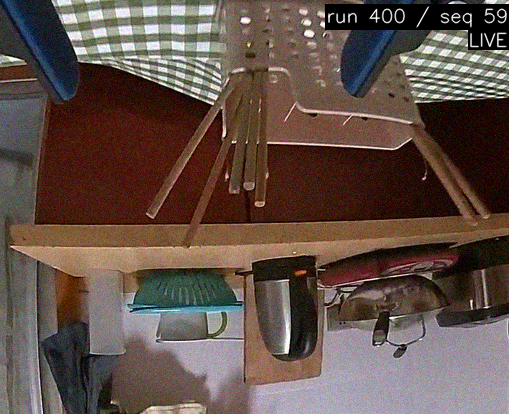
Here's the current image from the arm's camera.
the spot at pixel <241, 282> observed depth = 1142 mm.
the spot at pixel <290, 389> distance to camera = 1158 mm.
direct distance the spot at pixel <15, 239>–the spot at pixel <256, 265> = 514 mm.
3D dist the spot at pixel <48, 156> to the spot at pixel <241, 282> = 686 mm.
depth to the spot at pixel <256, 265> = 876 mm.
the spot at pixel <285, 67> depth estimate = 307 mm.
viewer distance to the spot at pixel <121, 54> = 413 mm.
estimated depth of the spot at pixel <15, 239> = 550 mm.
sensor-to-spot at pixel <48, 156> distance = 622 mm.
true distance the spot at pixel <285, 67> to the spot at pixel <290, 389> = 1102 mm.
